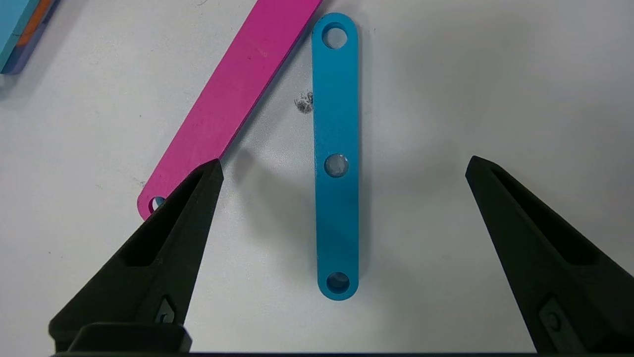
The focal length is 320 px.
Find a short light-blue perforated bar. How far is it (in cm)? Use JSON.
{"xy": [336, 164], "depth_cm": 13.4}
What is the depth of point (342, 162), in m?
0.134
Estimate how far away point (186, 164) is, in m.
0.131
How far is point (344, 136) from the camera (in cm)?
12.9
